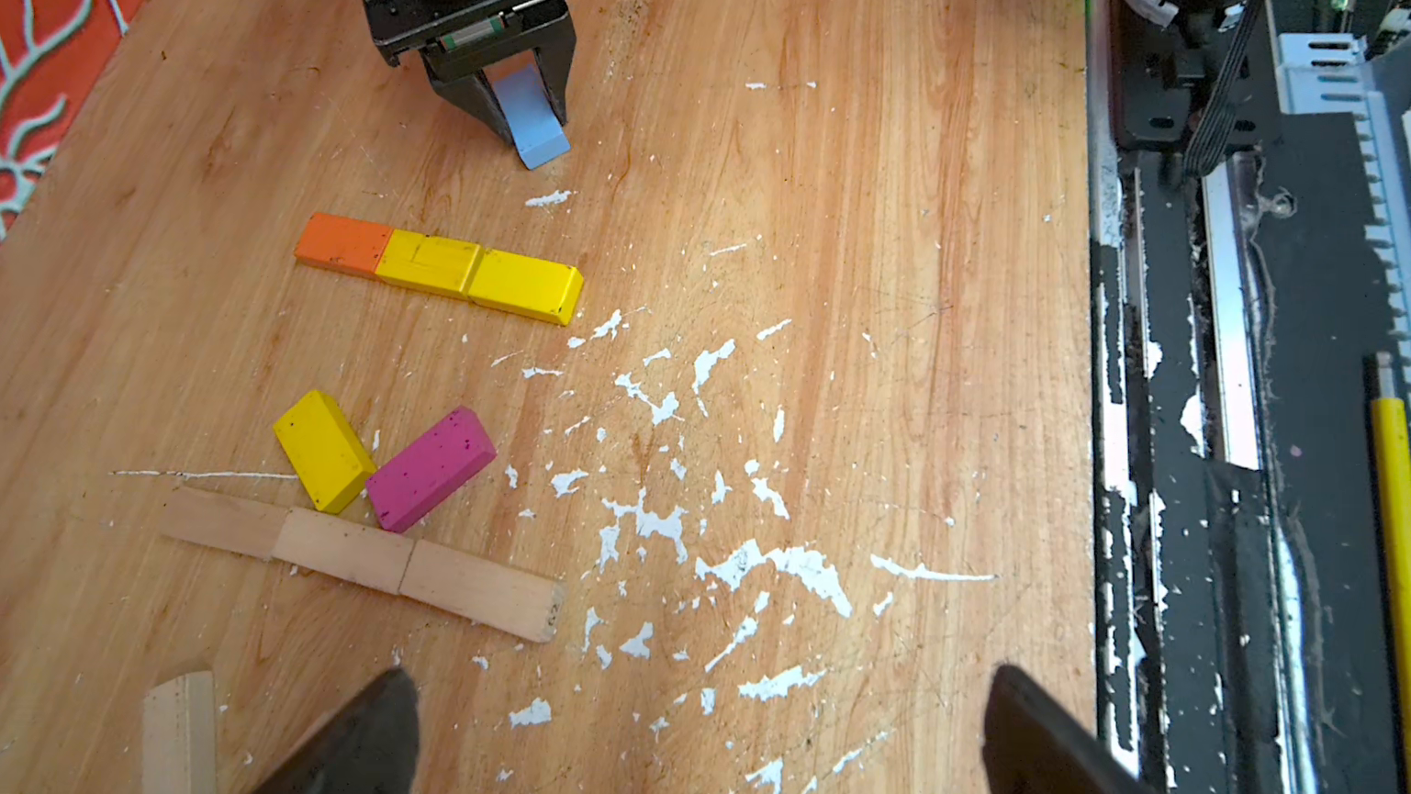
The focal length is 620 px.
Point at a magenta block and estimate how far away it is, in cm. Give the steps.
Pixel: (446, 456)
Edge pixels: (376, 513), (483, 427)
Size in the image = sqrt((483 - 376)**2 + (513 - 427)**2) = 137 px
Real size ~ 6.6 cm
Distance = focal length * real size / size in the image = 620 * 6.6 / 137 = 29.9 cm
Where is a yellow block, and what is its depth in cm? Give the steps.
Pixel: (324, 449)
Edge pixels: (295, 470), (354, 433)
Size in the image = sqrt((354 - 295)**2 + (470 - 433)**2) = 70 px
Real size ~ 3.6 cm
Distance = focal length * real size / size in the image = 620 * 3.6 / 70 = 31.9 cm
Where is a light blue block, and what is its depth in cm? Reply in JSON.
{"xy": [538, 135], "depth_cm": 36.9}
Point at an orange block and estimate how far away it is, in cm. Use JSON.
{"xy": [342, 242], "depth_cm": 37.2}
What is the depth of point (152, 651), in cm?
31.7
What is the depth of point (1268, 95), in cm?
30.8
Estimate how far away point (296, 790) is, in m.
0.068
